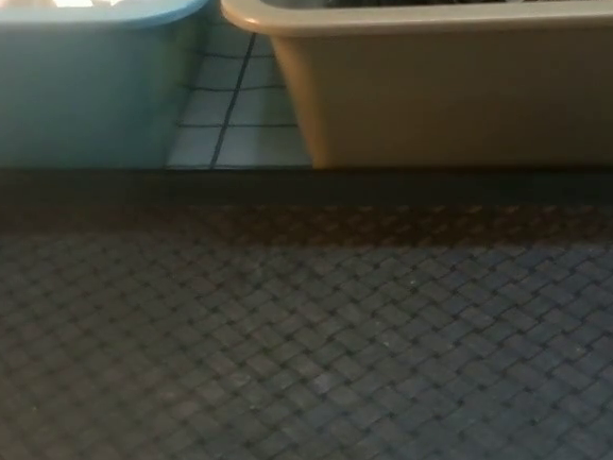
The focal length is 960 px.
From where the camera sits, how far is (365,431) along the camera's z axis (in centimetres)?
31.0

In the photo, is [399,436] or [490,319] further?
[490,319]

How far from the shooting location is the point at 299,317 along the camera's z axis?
363 millimetres

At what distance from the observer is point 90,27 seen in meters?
0.381

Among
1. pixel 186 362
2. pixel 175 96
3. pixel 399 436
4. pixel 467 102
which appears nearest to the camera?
pixel 399 436

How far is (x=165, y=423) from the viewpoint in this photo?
0.321 m

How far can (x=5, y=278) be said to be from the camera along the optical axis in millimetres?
396

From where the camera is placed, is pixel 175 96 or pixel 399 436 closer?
pixel 399 436

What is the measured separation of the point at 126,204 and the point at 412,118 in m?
0.132

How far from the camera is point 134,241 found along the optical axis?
412 millimetres

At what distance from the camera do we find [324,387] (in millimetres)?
329

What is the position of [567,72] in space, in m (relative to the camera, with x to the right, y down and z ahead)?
(0.103, -0.062, 0.382)

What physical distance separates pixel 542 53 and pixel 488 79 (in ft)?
0.076

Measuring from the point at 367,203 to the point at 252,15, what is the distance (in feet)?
0.312

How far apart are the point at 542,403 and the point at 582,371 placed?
0.022 metres

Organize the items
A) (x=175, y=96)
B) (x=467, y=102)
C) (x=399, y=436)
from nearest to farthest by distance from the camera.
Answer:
(x=399, y=436) → (x=467, y=102) → (x=175, y=96)

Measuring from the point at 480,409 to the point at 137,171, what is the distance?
0.201 metres

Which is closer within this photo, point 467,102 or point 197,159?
point 467,102

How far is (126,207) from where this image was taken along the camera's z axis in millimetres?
432

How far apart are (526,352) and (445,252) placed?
0.220 ft

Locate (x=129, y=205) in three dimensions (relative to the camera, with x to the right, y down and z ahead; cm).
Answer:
(-7.9, -1.1, 43.2)

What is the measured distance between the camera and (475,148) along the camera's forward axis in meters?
0.417

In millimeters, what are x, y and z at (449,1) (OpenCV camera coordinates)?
(88, -140, 601)
